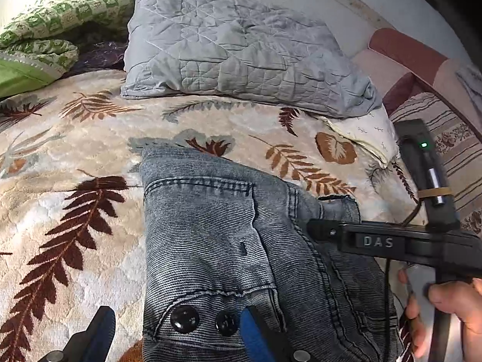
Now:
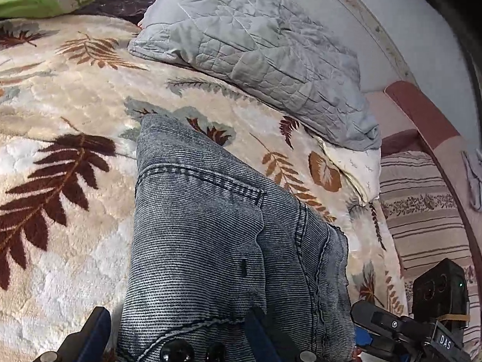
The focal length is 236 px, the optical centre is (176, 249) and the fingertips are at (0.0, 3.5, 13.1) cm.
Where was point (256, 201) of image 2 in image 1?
[246, 192]
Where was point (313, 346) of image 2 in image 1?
[330, 302]
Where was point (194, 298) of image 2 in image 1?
[195, 272]
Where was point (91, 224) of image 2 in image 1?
[116, 244]
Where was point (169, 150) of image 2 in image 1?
[163, 169]
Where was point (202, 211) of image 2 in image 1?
[194, 208]
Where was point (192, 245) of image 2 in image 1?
[188, 234]
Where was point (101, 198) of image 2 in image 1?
[121, 223]
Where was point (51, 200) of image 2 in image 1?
[81, 233]
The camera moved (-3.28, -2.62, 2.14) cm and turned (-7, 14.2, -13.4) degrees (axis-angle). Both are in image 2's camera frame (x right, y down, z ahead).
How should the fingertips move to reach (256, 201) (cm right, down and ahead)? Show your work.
In image 1: (246, 192)
Lens distortion: small
Corrected for the turn = (246, 192) rotated by (7, -14.2, 13.4) degrees = (202, 175)
Disparity in x = 202 - 256 = -54 px
Pixels from centre = 202 - 176 = 26 px
Depth = (focal length * move right - pixels from centre * move ahead) / disparity = (236 * (-3.28) - 26 * 2.14) / (-54) = (-774.08 - 55.64) / (-54) = -829.72 / (-54) = 15.4 cm
Right of the camera: about 5.5 cm
Down from the camera: about -3.3 cm
From the fingertips = (right, down, depth) - fingertips = (5.5, -3.3, 15.4) - (0.0, 3.5, 13.1) = (5.5, -6.8, 2.3) cm
Between the fingers? no
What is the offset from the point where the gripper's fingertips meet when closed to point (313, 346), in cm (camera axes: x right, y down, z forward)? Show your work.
In image 1: (330, 302)
Lens distortion: noticeable, but triangulation still works here
Corrected for the turn = (330, 302) rotated by (7, -14.2, 13.4) degrees = (244, 292)
Disparity in x = 244 - 313 = -69 px
Pixels from centre = 244 - 176 = 68 px
Depth = (focal length * move right - pixels from centre * move ahead) / disparity = (236 * (-3.28) - 68 * 2.14) / (-69) = (-774.08 - 145.52) / (-69) = -919.6 / (-69) = 13.3 cm
Right of the camera: about 9.5 cm
Down from the camera: about 6.7 cm
From the fingertips = (right, down, depth) - fingertips = (9.5, 6.7, 13.3) - (0.0, 3.5, 13.1) = (9.5, 3.2, 0.2) cm
Between the fingers? no
